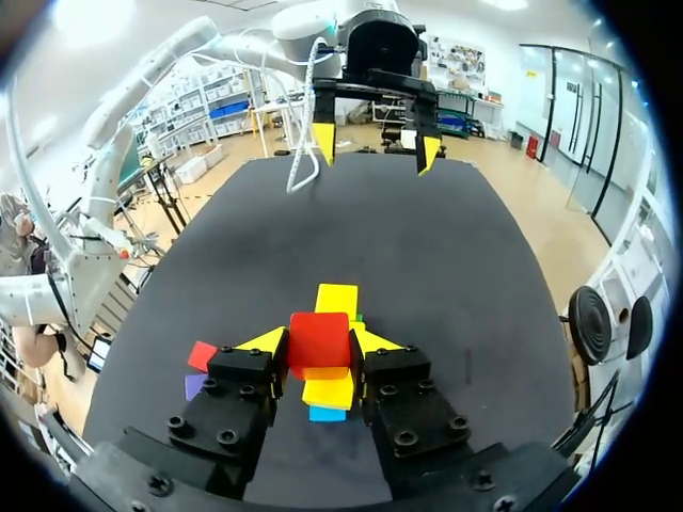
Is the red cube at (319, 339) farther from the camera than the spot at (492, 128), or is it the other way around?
the spot at (492, 128)
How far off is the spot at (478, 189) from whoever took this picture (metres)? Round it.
approx. 0.42 m
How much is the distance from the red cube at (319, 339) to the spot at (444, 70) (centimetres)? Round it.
approx. 463 cm
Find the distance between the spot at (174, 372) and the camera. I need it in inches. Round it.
approx. 8 in
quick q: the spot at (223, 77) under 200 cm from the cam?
nope
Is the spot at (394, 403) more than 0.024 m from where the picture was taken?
yep
